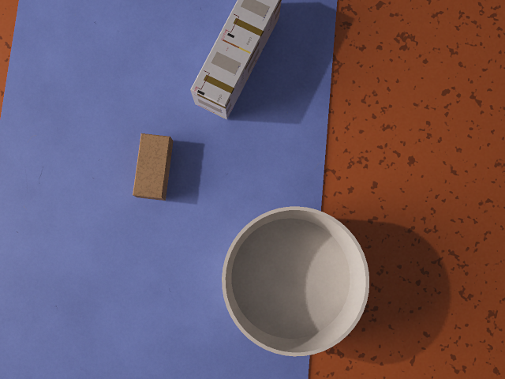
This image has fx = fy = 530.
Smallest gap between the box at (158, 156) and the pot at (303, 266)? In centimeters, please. 7 centimeters
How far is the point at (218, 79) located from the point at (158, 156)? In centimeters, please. 8 centimeters
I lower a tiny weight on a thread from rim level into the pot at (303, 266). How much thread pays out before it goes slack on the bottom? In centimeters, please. 4 centimeters
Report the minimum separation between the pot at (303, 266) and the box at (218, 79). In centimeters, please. 9 centimeters
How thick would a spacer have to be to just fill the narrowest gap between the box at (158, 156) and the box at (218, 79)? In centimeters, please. 4 centimeters
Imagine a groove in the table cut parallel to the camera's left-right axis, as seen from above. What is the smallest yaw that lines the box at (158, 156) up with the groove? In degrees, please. 84°
